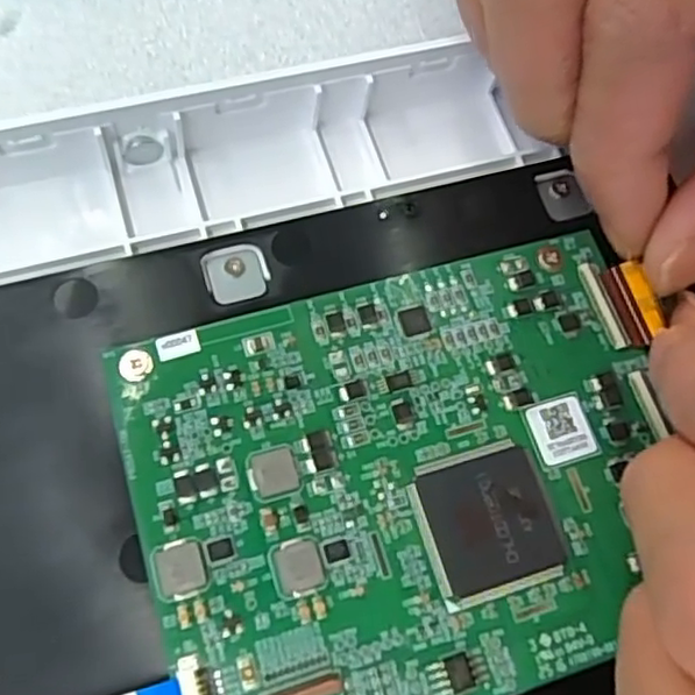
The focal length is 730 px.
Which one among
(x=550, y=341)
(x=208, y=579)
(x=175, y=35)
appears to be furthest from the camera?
(x=175, y=35)

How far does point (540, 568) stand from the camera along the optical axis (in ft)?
0.401

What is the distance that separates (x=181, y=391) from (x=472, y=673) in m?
0.063

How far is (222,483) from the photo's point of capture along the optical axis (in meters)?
0.119

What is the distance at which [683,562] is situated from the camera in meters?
0.090

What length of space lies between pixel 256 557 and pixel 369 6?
127 millimetres

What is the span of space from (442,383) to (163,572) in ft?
0.182

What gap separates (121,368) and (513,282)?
7.3cm

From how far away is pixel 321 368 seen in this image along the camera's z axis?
12.8cm

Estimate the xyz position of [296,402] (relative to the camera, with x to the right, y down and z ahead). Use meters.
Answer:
(-0.009, 0.009, 0.125)

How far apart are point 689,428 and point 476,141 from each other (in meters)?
0.077

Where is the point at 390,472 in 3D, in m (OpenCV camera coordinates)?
(0.007, 0.020, 0.124)

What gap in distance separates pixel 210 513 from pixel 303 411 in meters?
0.022

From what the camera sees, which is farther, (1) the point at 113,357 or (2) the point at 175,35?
(2) the point at 175,35

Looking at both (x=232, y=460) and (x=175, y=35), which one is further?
(x=175, y=35)

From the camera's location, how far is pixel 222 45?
0.529 feet

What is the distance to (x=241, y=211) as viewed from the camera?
144mm

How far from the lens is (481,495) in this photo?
12.4 centimetres

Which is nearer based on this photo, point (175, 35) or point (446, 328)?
point (446, 328)

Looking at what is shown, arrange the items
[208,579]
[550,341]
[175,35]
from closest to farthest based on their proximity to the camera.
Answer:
[208,579] → [550,341] → [175,35]

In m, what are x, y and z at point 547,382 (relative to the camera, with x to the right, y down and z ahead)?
(0.035, 0.006, 0.133)

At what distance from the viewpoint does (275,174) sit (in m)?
0.149

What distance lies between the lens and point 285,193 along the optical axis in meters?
0.147
